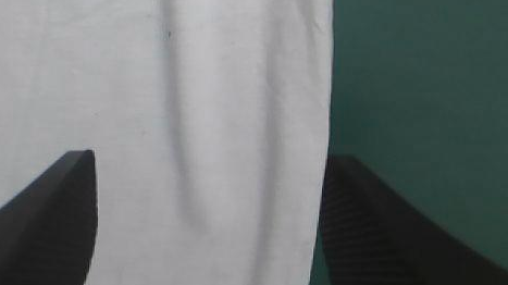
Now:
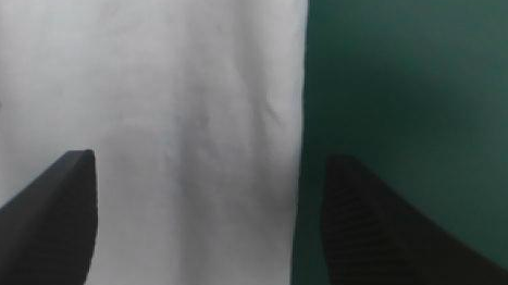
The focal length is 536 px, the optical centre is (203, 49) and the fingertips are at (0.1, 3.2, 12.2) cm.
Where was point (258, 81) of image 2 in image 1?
[309, 11]
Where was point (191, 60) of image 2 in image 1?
[272, 9]
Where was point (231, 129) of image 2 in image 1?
[295, 41]
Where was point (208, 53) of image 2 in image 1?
[282, 2]
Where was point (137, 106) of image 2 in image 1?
[242, 36]
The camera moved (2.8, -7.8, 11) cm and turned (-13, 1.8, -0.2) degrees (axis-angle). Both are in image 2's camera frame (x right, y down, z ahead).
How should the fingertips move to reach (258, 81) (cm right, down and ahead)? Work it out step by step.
Match in image 1: (309, 11)
Lens distortion: small
With the camera's turn undone = (309, 11) rotated by (13, -1.8, 0.2) degrees = (296, -114)
Shift in y = -114 - 81 = -195 px
Pixels from centre = -114 - 49 = -163 px
Depth = (focal length * move down - pixels from centre * move ahead) / shift = (536 * (-7.8) - (-163) * 11) / (-195) = (-4180.8 - (-1793)) / (-195) = -2387.8 / (-195) = 12.2 cm
Right of the camera = (x - centre x) * depth / focal length = (258 - 203) * 12.2 / 536 = 1.3 cm
Down from the camera = (y - centre y) * depth / focal length = (81 - 49) * 12.2 / 536 = 0.7 cm
From the fingertips = (right, down, depth) - fingertips = (1.3, 0.7, 12.2) - (0.1, 3.2, 12.2) = (1.2, -2.5, 0.0) cm
Would closing now pinch that exact spot? no
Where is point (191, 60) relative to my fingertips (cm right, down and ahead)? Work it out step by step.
Match in image 1: (272, 9)
Lens distortion: small
With the camera's turn undone = (272, 9) rotated by (13, -1.8, 0.2) degrees = (258, -117)
Shift in y = -117 - 60 = -177 px
Pixels from centre = -117 - 49 = -166 px
Depth = (focal length * move down - pixels from centre * move ahead) / shift = (536 * (-7.8) - (-166) * 11) / (-177) = (-4180.8 - (-1826)) / (-177) = -2354.8 / (-177) = 13.3 cm
Right of the camera = (x - centre x) * depth / focal length = (191 - 203) * 13.3 / 536 = -0.3 cm
Down from the camera = (y - centre y) * depth / focal length = (60 - 49) * 13.3 / 536 = 0.3 cm
From the fingertips = (right, down, depth) - fingertips = (-0.3, 0.3, 13.3) - (0.1, 3.2, 12.2) = (-0.4, -2.9, 1.1) cm
Would closing now pinch that exact spot? no
